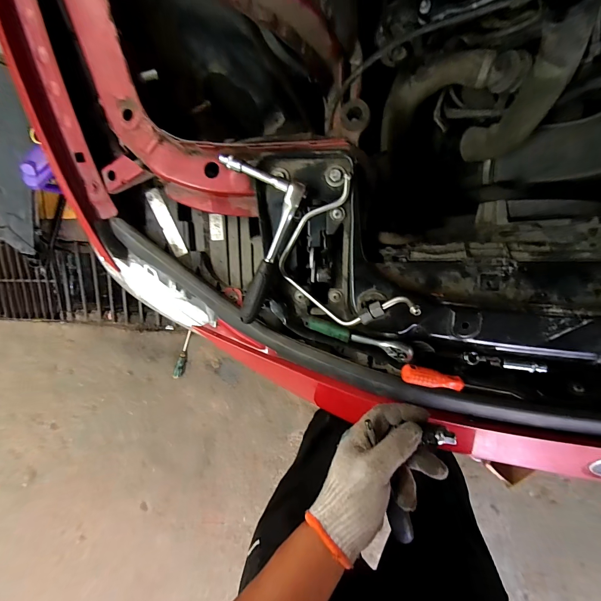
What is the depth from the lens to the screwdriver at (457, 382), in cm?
41.0
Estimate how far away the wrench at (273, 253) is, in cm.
40.6
